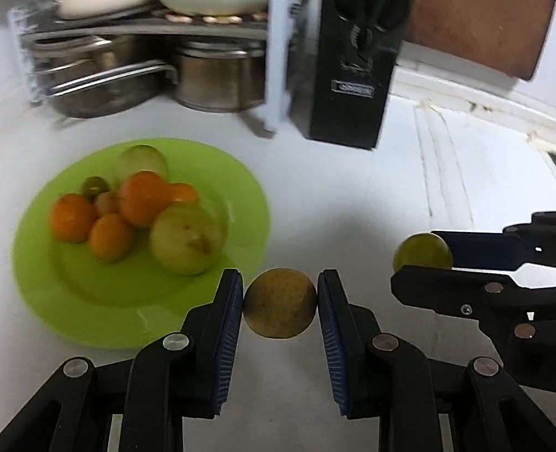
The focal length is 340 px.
farther from lens, the green fruit near [421, 252] or the white board near [281, 56] = white board
camera-to-green plate near [75, 293] distance (centimeters) = 21.1
the small yellow-orange fruit near [279, 302] distance to camera (centimeters) = 12.0
the black knife block near [355, 61] distance to camera (centimeters) = 30.6
